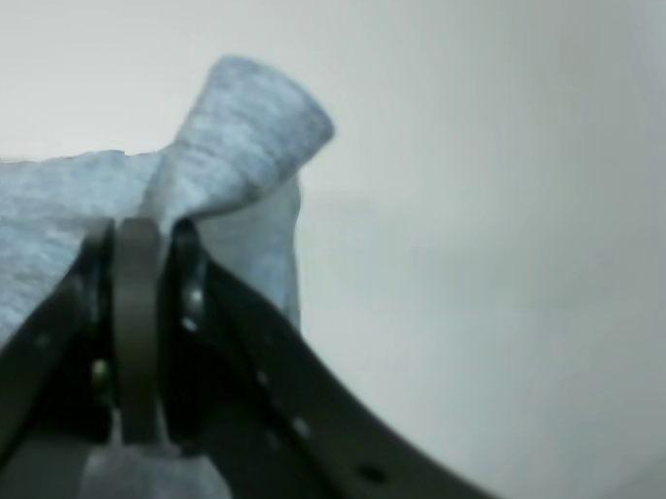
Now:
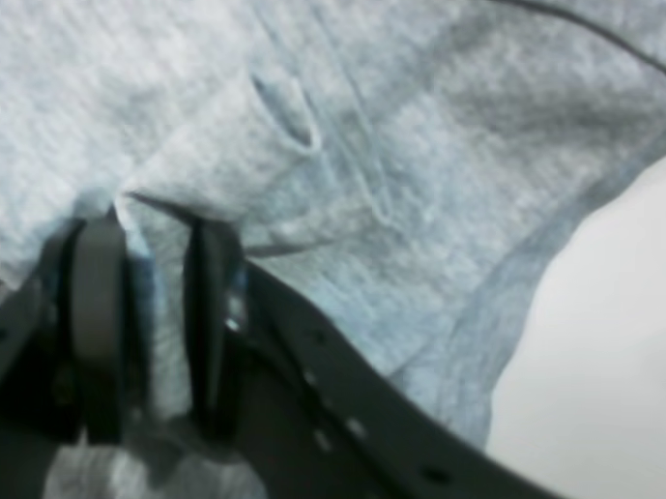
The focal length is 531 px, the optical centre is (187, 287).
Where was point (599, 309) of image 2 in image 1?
out of view
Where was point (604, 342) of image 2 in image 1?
out of view
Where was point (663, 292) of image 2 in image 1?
out of view
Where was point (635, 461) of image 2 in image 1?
out of view
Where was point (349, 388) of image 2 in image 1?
on the gripper
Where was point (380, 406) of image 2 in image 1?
on the gripper
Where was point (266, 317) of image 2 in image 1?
on the gripper
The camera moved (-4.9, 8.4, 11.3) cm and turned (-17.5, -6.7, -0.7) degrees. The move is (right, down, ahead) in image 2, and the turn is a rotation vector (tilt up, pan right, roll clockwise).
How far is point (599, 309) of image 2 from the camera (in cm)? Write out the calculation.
In image 1: out of view, so can't triangulate
Depth by eye ≈ 14.9 cm
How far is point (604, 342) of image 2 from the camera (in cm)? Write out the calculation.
In image 1: out of view, so can't triangulate
Depth by eye ≈ 15.1 cm
